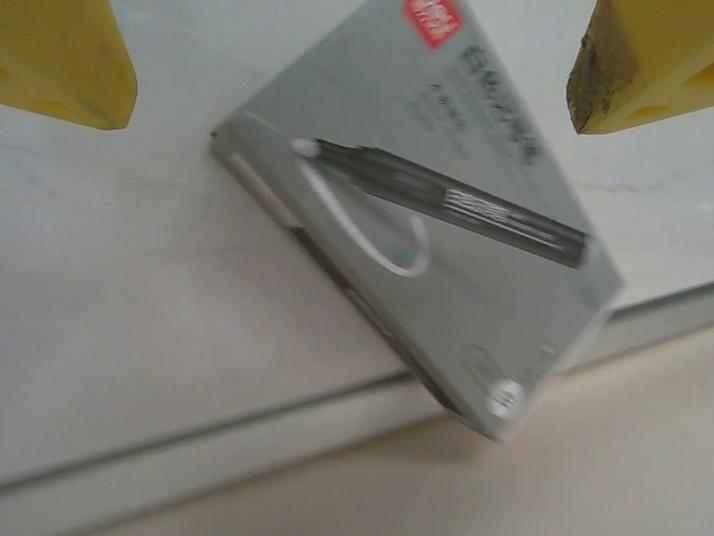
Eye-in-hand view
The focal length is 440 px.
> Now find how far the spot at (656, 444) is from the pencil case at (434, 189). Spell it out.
one hundred forty-five millimetres
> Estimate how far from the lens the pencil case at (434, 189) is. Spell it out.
one hundred forty millimetres
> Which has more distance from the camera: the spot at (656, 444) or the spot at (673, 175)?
the spot at (673, 175)
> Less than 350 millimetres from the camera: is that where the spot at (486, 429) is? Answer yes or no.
yes
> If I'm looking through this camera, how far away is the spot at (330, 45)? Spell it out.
one hundred twenty-seven millimetres
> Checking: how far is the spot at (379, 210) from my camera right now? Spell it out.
one hundred thirty-four millimetres
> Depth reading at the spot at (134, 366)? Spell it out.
one hundred forty-four millimetres
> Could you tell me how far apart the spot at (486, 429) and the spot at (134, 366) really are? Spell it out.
one hundred twenty-eight millimetres
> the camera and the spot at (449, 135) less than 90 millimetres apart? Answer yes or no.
no
